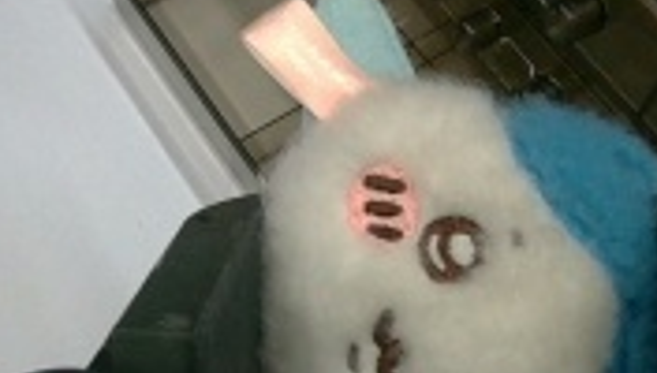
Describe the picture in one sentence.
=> A fluffy white and blue plush toy with an embroidered face and a pink ribbon lies sideways next to a dark gripper part, with a pale surface at the left.
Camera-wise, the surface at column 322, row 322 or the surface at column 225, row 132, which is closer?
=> the surface at column 322, row 322
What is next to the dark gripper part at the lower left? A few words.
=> A fluffy plush toy
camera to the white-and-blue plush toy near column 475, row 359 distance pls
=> approximately 7.1 cm
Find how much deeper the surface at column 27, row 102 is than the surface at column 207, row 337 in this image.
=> approximately 19.8 cm
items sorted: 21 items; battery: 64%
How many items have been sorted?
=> 21 items have been sorted.
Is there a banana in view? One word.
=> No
